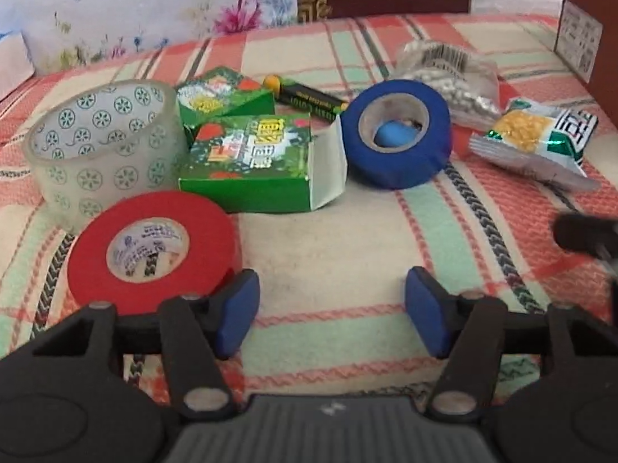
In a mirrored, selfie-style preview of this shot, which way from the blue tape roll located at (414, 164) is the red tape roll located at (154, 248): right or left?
right
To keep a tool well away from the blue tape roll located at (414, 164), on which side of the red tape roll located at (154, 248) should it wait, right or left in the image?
left
